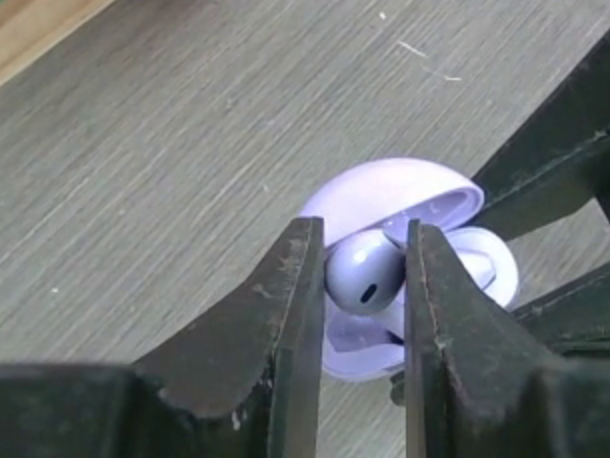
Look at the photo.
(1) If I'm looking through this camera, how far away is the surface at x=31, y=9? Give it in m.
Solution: 0.362 m
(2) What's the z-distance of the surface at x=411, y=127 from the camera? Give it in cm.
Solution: 37.9 cm
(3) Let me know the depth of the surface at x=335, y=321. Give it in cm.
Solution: 16.3 cm
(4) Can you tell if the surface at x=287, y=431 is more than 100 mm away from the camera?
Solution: no
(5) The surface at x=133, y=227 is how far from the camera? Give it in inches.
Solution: 14.3 in
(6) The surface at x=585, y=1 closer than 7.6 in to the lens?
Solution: no
